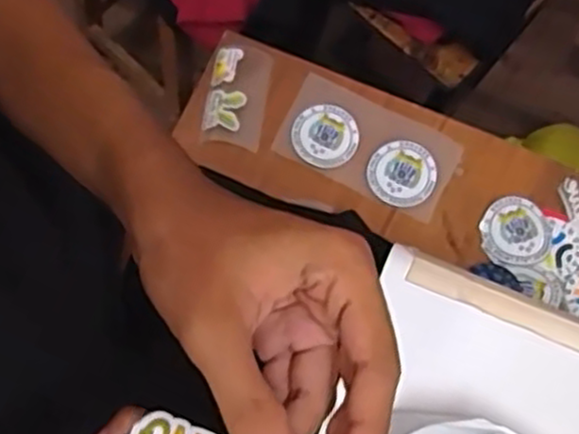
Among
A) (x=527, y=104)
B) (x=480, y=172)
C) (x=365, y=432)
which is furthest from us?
(x=527, y=104)

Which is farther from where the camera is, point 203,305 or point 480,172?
point 480,172

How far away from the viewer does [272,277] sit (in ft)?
0.920

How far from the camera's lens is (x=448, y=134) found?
0.776 m

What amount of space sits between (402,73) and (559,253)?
44.2 centimetres

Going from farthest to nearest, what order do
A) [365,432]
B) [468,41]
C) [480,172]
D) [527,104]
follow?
1. [527,104]
2. [468,41]
3. [480,172]
4. [365,432]

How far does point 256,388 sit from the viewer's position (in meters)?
0.261

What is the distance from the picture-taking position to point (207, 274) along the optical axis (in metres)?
0.275

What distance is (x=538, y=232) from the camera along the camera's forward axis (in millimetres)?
753

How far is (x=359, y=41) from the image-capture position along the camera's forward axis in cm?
110.3

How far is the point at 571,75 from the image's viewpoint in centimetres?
180.0

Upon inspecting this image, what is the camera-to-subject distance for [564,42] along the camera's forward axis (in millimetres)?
1787

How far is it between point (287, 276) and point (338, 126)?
19.63 inches

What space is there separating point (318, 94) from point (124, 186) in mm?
496

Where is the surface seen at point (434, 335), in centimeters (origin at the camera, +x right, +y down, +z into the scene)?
(10.2, 8.6, 54.9)

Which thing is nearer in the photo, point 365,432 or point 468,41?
point 365,432

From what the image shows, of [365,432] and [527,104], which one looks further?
[527,104]

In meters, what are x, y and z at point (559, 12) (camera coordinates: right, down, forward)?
(0.602, -0.465, 1.770)

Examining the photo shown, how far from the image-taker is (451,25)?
107.6 cm

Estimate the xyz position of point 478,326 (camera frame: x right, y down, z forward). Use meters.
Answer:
(0.134, 0.080, 0.556)

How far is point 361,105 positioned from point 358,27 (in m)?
0.364

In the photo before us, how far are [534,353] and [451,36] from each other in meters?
0.640

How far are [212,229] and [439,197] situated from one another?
20.10 inches
